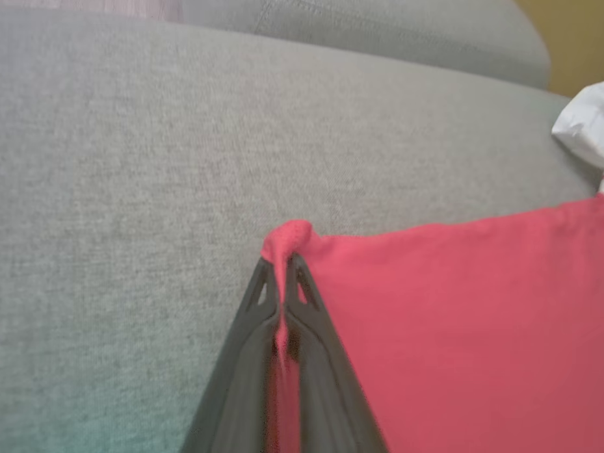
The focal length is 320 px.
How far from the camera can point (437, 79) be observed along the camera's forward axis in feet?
0.81

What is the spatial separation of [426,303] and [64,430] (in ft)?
0.41

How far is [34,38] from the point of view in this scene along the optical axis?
13.8cm

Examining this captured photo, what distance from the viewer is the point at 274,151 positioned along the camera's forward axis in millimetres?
145

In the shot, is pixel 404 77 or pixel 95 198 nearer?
pixel 95 198

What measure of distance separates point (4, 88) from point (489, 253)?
223 mm

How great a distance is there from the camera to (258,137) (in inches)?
5.78

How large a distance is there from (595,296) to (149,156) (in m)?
0.23

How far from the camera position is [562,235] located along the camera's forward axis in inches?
7.13

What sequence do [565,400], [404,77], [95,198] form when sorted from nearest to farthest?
1. [95,198]
2. [565,400]
3. [404,77]

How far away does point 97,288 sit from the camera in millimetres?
92

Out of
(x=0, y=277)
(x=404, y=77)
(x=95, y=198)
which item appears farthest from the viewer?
(x=404, y=77)

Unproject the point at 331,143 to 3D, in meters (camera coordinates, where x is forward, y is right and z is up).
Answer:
(0.161, 0.015, 0.041)

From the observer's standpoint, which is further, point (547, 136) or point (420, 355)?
point (547, 136)

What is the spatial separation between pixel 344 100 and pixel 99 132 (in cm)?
12.9

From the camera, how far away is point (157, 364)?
0.09 m

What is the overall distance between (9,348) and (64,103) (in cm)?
9.7

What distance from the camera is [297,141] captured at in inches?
6.06

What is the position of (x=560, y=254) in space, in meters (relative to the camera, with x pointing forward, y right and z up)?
(0.172, 0.137, -0.015)

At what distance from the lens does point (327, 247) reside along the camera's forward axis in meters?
0.12

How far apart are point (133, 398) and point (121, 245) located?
4.7 centimetres

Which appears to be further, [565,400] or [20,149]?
[565,400]

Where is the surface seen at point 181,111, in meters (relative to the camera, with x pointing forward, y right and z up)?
(0.141, -0.054, 0.052)
